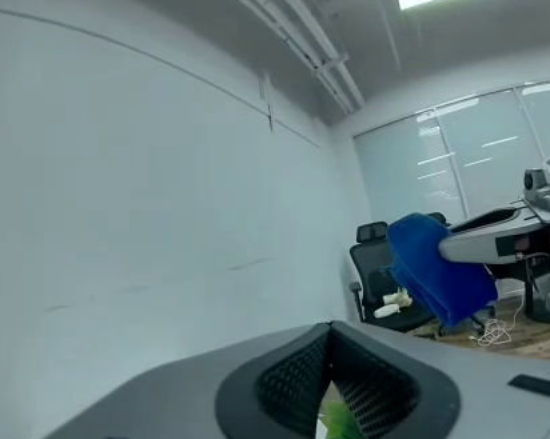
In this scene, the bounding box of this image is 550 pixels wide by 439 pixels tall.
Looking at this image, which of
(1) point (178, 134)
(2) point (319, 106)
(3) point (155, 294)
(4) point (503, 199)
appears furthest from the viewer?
(2) point (319, 106)

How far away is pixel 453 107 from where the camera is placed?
1524mm

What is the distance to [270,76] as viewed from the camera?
5.305 feet

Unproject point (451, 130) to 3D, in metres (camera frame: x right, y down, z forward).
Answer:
(1.845, -1.037, 1.567)

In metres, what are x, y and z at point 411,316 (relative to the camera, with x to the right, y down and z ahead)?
(0.906, 0.676, 1.075)

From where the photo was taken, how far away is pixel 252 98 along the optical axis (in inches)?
54.35

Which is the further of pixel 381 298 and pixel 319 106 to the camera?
pixel 319 106

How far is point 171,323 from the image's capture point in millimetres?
698

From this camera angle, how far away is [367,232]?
1.718 m

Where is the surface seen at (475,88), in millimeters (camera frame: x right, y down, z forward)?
(2081, -1542, 1317)

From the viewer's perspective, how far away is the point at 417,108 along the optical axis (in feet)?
5.840

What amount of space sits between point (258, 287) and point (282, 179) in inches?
29.99

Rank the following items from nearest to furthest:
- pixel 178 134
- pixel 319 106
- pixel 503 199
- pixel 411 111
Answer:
pixel 178 134, pixel 503 199, pixel 411 111, pixel 319 106

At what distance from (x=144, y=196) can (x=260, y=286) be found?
0.688 m

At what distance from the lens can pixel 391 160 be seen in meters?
2.020

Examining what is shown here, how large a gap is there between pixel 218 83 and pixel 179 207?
82.4 cm

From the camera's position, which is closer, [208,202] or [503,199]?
[208,202]

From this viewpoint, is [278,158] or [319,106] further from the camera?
[319,106]

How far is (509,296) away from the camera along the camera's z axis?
114.4cm

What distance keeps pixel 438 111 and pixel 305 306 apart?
2.442 meters

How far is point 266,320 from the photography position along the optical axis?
1.028 meters

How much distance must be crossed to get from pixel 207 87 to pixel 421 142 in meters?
2.119

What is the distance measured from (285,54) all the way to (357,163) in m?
1.526
